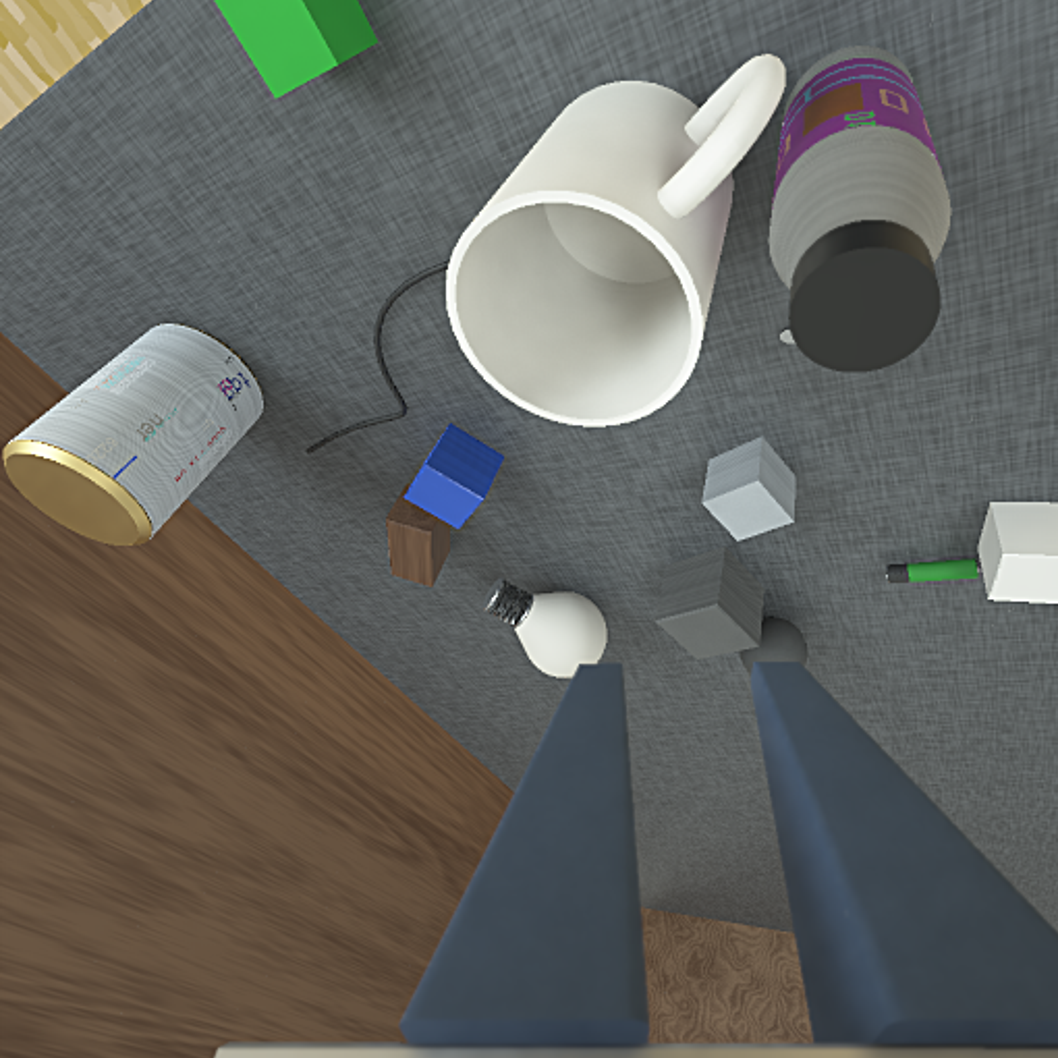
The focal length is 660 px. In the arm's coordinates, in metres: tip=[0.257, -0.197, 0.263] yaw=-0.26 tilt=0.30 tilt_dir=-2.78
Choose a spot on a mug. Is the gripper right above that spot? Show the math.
Mug: at (590, 274)
Where the gripper would land: (766, 152)
Gap right in the picture ≈ -0.065 m
Gap up in the picture ≈ -0.051 m
Picture right, in the arm's axes = (cos(yaw), sin(yaw)) = (cos(-0.26), sin(-0.26)) = (0.966, -0.257)
Picture up, in the arm's axes = (-sin(yaw), cos(yaw)) = (0.257, 0.966)
Move = gap right * picture right + gap up * picture up = -0.065 * (0.966, -0.257) + (-0.051) * (0.257, 0.966) = (-0.076, -0.033) m
Target = tip + move = (0.257, -0.197) + (-0.076, -0.033) = (0.181, -0.230) m
Distance to move = sqrt((-0.076)^2 + (-0.033)^2) = 0.083 m
Lined up (within 0.02 m)? 0.083 >= 0.02, so no
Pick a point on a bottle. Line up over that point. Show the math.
Bottle: at (857, 212)
Where the gripper would land: (766, 152)
Gap right in the picture ≈ 0.021 m
Gap up in the picture ≈ 0.026 m, after correcting for the viewing angle (in raw pixels, the point is below the landing spot)
Picture right, in the arm's axes = (cos(yaw), sin(yaw)) = (cos(-0.26), sin(-0.26)) = (0.966, -0.257)
Picture up, in the arm's axes = (-sin(yaw), cos(yaw)) = (0.257, 0.966)
Move = gap right * picture right + gap up * picture up = 0.021 * (0.966, -0.257) + 0.026 * (0.257, 0.966) = (0.027, 0.020) m
Target = tip + move = (0.257, -0.197) + (0.027, 0.020) = (0.284, -0.177) m
Distance to move = sqrt(0.027^2 + 0.020^2) = 0.034 m
Lined up before the move (within 0.02 m)? 0.034 >= 0.02, so no
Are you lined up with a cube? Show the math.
Cube: at (749, 490)
Where the gripper would land: (766, 152)
Gap right in the picture ≈ 0.019 m, after correcting for the viewing angle (in raw pixels, the point is left of the landing spot)
Gap up in the picture ≈ -0.141 m
Picture right, in the arm's axes = (cos(yaw), sin(yaw)) = (cos(-0.26), sin(-0.26)) = (0.966, -0.257)
Picture up, in the arm's axes = (-sin(yaw), cos(yaw)) = (0.257, 0.966)
Move = gap right * picture right + gap up * picture up = 0.019 * (0.966, -0.257) + (-0.141) * (0.257, 0.966) = (-0.018, -0.141) m
Target = tip + move = (0.257, -0.197) + (-0.018, -0.141) = (0.239, -0.338) m
Distance to move = sqrt((-0.018)^2 + (-0.141)^2) = 0.142 m
Lined up (within 0.02 m)? 0.142 >= 0.02, so no
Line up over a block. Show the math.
Block: at (455, 476)
Where the gripper would land: (766, 152)
Gap right in the picture ≈ -0.137 m
Gap up in the picture ≈ -0.165 m
Picture right, in the arm's axes = (cos(yaw), sin(yaw)) = (cos(-0.26), sin(-0.26)) = (0.966, -0.257)
Picture up, in the arm's axes = (-sin(yaw), cos(yaw)) = (0.257, 0.966)
Move = gap right * picture right + gap up * picture up = -0.137 * (0.966, -0.257) + (-0.165) * (0.257, 0.966) = (-0.175, -0.124) m
Target = tip + move = (0.257, -0.197) + (-0.175, -0.124) = (0.082, -0.321) m
Distance to move = sqrt((-0.175)^2 + (-0.124)^2) = 0.214 m
Lined up before the move (within 0.02 m)? 0.214 >= 0.02, so no
